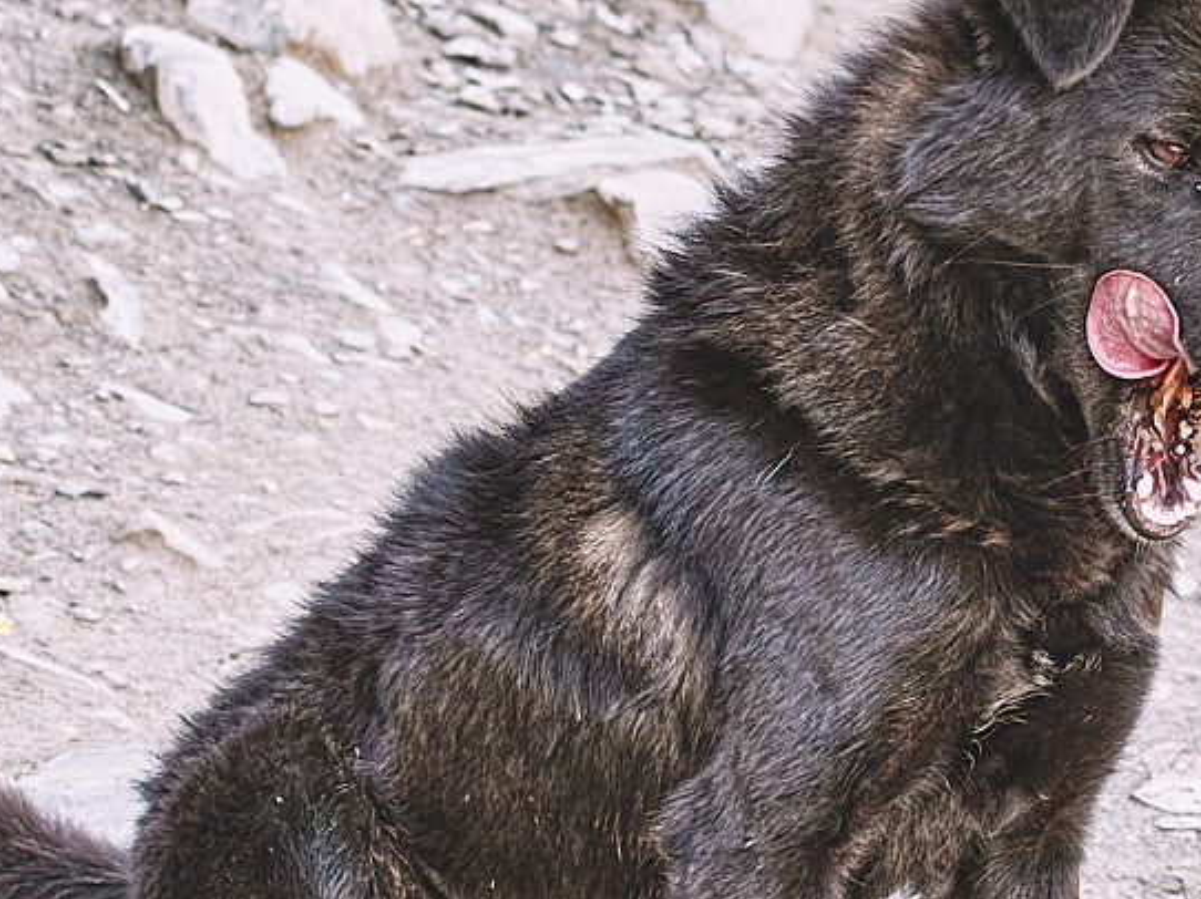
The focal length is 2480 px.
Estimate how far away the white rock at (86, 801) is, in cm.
505.1
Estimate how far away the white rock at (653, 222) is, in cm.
757.8
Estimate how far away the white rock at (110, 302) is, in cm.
671.1
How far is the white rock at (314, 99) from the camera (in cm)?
764.8
